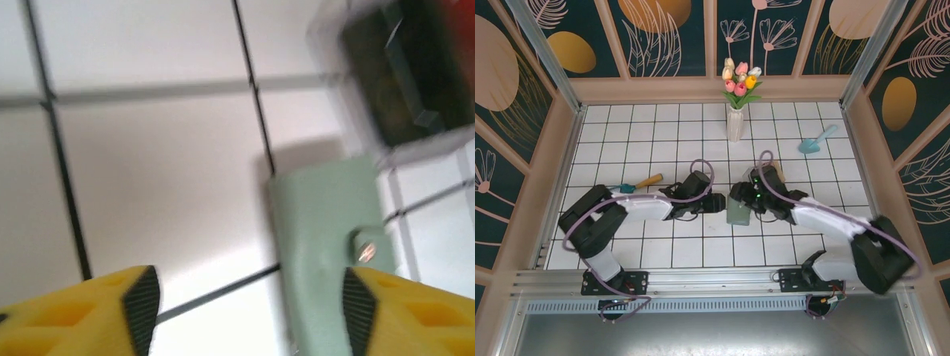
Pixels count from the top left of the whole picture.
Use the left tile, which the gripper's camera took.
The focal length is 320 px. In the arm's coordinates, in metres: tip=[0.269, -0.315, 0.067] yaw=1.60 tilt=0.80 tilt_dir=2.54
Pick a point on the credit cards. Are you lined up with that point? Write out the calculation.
Credit cards: pixel (464, 44)
Where the gripper would land if it went straight down: (182, 258)
Offset right in the image ≈ 0.150 m
Offset up in the image ≈ 0.120 m
Image right, in the arm's axes = (cos(yaw), sin(yaw)) = (cos(1.60), sin(1.60)) = (-0.029, 1.000)
Image up, in the arm's axes = (-sin(yaw), cos(yaw)) = (-1.000, -0.029)
Move = offset right · image right + offset up · image up = 0.150 · (-0.029, 1.000) + 0.120 · (-1.000, -0.029) = (-0.124, 0.147) m
Goal = tip + move = (0.269, -0.315) + (-0.124, 0.147) = (0.145, -0.168) m
Length of the move = √((-0.124)² + 0.147²) = 0.192 m
Lined up (within 0.02 m)? 0.192 ≥ 0.02, so no
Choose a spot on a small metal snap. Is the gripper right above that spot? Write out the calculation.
Small metal snap: pixel (365, 252)
Where the gripper would land if it went straight down: (182, 258)
Offset right in the image ≈ 0.101 m
Offset up in the image ≈ -0.001 m
Image right, in the arm's axes = (cos(yaw), sin(yaw)) = (cos(1.60), sin(1.60)) = (-0.029, 1.000)
Image up, in the arm's axes = (-sin(yaw), cos(yaw)) = (-1.000, -0.029)
Move = offset right · image right + offset up · image up = 0.101 · (-0.029, 1.000) + (-0.001) · (-1.000, -0.029) = (-0.002, 0.101) m
Goal = tip + move = (0.269, -0.315) + (-0.002, 0.101) = (0.267, -0.214) m
Length of the move = √((-0.002)² + 0.101²) = 0.101 m
Lined up (within 0.02 m)? 0.101 ≥ 0.02, so no
